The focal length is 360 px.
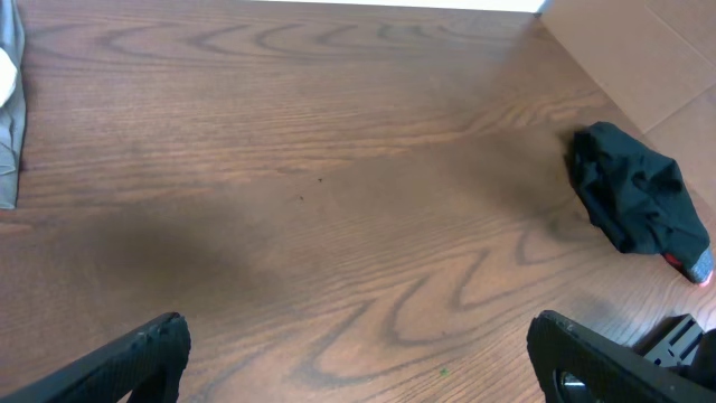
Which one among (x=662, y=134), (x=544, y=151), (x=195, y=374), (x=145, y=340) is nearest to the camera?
(x=145, y=340)

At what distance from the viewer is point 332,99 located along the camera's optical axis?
0.550 metres

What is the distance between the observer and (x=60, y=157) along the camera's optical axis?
37.3cm

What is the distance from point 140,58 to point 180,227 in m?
0.254

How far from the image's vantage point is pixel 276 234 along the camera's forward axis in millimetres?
409

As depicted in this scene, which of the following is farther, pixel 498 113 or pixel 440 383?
pixel 498 113

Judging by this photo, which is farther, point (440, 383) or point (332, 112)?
point (332, 112)

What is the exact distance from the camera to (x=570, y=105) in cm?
78.2

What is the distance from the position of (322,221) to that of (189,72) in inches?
10.81

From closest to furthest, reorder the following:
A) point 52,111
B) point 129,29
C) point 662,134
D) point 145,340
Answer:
point 145,340 < point 52,111 < point 129,29 < point 662,134

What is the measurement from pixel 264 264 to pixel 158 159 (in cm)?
17.2

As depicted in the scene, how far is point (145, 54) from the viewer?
478mm

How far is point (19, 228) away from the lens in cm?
32.9

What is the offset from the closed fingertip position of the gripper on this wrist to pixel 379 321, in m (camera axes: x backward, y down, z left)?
(-0.301, 0.097, -0.021)

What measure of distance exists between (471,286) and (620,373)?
0.413 metres

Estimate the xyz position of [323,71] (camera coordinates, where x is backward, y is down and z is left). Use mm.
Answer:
(-576, -208, 59)

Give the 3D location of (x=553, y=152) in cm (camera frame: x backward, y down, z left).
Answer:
(-67.0, -9.2, -35.6)

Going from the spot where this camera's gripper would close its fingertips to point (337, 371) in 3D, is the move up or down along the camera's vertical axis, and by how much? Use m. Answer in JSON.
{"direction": "down", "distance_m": 0.132}

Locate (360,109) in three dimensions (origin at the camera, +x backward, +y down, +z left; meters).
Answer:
(-0.558, -0.143, 0.001)

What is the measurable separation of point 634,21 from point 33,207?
110.9 cm

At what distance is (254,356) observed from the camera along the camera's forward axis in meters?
0.339

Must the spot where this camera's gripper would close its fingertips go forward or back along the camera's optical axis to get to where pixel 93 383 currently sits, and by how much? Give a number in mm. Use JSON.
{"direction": "back", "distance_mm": 33}

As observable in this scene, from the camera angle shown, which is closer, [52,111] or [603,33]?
[52,111]

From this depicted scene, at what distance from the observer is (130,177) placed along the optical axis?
0.387 meters

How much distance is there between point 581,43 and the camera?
35.48 inches

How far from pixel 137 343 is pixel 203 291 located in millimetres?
304

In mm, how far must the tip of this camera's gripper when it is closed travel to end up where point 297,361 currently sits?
287
